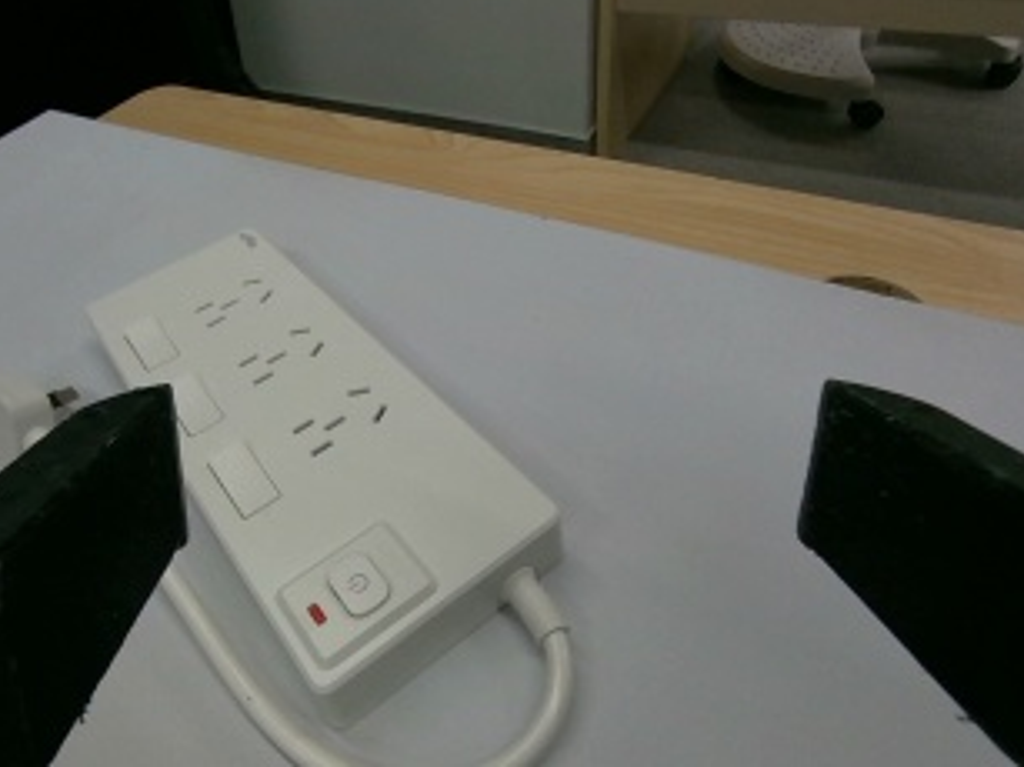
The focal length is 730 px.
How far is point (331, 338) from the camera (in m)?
0.28
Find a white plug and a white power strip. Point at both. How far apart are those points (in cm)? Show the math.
White plug: at (11, 408), depth ≈ 26.0 cm
White power strip: at (378, 521), depth ≈ 21.7 cm
Offset across the image ≈ 13.9 cm
Depth offset = 26.0 - 21.7 = 4.3 cm
Total distance = sqrt(offset across the image^2 + depth offset^2) = sqrt(13.9^2 + 4.3^2) = 14.5 cm
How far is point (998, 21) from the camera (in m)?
1.06
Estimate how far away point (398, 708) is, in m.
0.20
